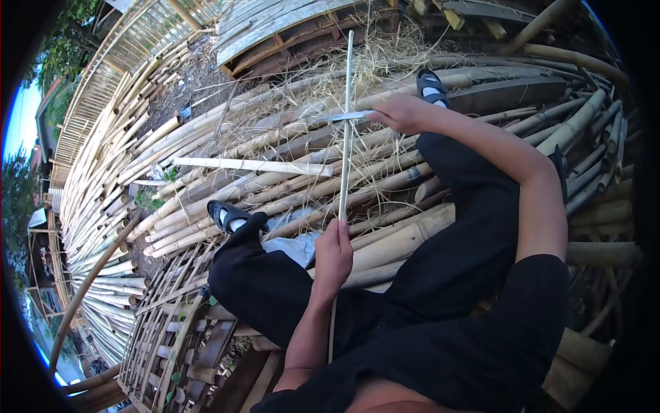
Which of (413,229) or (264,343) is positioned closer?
(413,229)

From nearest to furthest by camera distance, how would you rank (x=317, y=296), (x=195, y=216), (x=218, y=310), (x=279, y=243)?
(x=317, y=296), (x=218, y=310), (x=279, y=243), (x=195, y=216)

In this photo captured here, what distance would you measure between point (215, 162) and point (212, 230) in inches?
12.35

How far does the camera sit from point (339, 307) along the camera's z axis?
1.515 feet

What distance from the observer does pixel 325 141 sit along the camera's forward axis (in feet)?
2.366

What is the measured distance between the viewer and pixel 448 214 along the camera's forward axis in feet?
1.628

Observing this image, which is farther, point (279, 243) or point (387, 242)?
point (279, 243)

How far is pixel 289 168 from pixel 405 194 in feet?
1.384

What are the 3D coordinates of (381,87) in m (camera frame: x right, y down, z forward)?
(0.218, -0.431, 0.728)

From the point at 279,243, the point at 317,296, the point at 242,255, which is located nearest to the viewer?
the point at 317,296

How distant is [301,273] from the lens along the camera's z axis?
46.9 cm

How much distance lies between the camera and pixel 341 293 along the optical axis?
0.488 m

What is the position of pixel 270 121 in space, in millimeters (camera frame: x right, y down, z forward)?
(-246, -338, 872)

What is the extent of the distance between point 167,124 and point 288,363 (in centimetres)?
169.2

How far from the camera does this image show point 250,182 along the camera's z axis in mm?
766

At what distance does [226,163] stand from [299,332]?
76.2 cm

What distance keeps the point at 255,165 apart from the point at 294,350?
65.8cm

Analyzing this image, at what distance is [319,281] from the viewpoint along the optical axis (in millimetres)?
337

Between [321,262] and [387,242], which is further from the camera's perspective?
[387,242]

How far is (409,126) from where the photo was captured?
35.5 centimetres

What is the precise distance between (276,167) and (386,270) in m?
0.501

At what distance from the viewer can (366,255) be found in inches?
21.72

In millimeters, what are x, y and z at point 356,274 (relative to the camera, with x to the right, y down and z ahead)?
(73, 187, 486)
